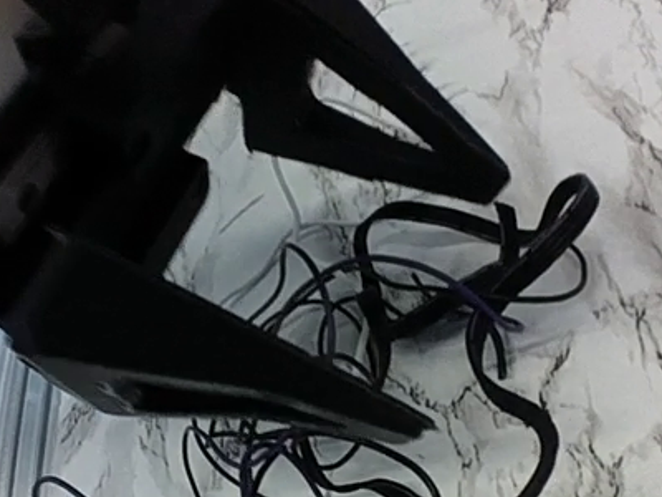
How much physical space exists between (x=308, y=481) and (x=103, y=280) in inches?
5.26

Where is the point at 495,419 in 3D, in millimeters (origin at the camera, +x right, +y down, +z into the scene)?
(53, 54, 172)

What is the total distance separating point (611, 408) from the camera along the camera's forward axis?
6.17 inches

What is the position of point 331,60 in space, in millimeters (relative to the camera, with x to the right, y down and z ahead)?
(1, -43, 127)

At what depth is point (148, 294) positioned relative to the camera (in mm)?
89

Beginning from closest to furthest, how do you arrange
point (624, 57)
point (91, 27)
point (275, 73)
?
point (91, 27) → point (275, 73) → point (624, 57)

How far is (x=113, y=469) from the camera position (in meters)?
0.24

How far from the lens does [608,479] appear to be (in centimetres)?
14.6

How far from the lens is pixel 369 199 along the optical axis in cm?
24.3

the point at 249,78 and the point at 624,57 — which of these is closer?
the point at 249,78

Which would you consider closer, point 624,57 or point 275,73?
point 275,73

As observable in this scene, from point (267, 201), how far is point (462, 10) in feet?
0.47

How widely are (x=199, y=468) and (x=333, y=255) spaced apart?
10.4 centimetres

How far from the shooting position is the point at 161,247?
0.474ft

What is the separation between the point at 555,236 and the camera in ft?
0.51

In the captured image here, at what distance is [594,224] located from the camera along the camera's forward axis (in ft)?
0.62

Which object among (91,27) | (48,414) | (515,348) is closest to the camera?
(91,27)

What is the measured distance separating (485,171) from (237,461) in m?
0.14

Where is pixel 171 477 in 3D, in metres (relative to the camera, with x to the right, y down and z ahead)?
(-0.067, 0.096, 0.220)

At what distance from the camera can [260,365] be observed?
95mm

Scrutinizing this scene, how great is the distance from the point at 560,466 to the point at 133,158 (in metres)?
0.14

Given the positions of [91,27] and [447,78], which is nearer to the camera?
[91,27]

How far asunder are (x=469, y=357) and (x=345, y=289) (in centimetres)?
6.3
